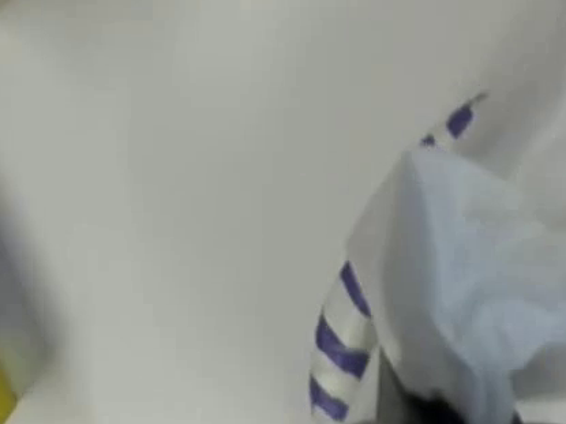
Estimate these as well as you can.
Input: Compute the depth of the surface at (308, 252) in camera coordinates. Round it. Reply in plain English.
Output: The surface at (308, 252) has a depth from the camera of 9 inches.
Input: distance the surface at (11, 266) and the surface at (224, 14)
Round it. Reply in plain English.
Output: A straight line from the surface at (11, 266) to the surface at (224, 14) would be 3 inches long.
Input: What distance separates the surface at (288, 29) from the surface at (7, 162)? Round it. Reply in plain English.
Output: Between the surface at (288, 29) and the surface at (7, 162), the distance is 3 inches.
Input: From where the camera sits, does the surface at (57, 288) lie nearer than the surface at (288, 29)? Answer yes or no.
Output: no
